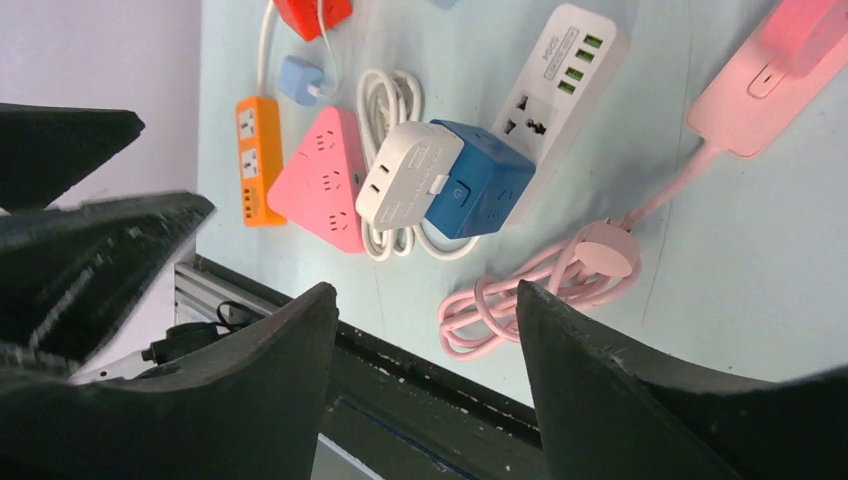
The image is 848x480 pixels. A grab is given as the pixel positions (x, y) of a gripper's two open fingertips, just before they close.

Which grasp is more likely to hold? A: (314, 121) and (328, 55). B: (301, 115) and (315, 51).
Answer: B

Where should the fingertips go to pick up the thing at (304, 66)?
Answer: [[301, 110], [320, 57]]

